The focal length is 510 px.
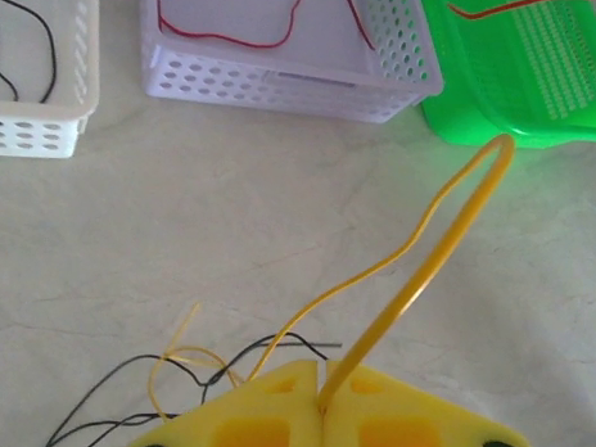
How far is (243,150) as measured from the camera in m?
0.423

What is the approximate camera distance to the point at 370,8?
52.4 cm

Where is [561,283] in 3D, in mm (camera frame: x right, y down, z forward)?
(291, 66, 545)

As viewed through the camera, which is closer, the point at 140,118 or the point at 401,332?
the point at 140,118

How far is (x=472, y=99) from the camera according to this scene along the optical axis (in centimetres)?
43.9

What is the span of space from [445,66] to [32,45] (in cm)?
34.5

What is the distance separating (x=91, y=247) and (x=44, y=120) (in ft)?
0.323

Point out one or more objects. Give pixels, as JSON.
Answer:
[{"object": "yellow cable", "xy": [429, 254]}, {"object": "red cable", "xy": [238, 43]}]

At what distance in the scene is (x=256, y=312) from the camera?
0.382 m

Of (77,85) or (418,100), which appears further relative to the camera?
(418,100)

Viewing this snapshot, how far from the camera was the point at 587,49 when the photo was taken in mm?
580

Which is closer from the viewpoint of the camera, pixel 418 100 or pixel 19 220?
pixel 19 220

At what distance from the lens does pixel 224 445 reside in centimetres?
7.3

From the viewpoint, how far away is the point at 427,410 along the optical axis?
0.072 metres

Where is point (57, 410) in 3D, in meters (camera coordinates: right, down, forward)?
(-0.142, 0.110, 0.308)

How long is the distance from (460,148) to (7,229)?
43.3 cm

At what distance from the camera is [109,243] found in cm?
35.2

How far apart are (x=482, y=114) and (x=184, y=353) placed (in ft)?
1.039
